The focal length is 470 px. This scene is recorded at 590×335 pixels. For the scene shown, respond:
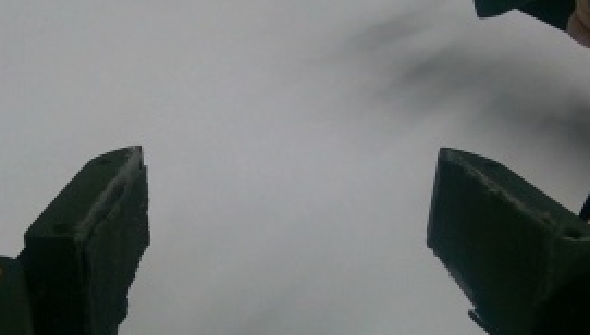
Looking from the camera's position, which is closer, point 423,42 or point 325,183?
point 325,183

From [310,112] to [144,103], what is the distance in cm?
11.0

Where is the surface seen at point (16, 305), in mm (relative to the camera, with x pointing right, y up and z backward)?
(-36, -18, -59)

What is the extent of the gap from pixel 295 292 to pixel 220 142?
101 millimetres

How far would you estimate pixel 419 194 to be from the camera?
297 millimetres

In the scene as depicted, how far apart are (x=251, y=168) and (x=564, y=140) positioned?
0.25 metres

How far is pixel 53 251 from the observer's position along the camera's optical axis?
66mm

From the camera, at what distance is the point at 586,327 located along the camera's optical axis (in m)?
0.07

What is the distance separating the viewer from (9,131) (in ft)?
0.81

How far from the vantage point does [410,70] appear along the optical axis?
38.7cm

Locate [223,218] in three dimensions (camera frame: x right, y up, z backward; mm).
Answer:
(-38, -27, -246)

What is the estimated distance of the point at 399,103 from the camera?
0.35m

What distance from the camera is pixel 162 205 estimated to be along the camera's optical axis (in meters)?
0.24

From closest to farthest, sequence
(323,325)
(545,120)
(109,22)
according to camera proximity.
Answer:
(323,325), (109,22), (545,120)

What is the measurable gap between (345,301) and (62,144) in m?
0.17

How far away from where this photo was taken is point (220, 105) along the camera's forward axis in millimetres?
304

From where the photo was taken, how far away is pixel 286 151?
0.29 meters

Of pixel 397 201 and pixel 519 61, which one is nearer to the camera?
pixel 397 201

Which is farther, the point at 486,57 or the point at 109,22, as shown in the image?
the point at 486,57

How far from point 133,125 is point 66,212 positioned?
0.21m

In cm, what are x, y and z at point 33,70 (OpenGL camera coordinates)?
(-16.5, 6.1, -28.1)

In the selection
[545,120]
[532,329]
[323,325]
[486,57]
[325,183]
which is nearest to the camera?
[532,329]

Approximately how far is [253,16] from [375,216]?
20.4 cm
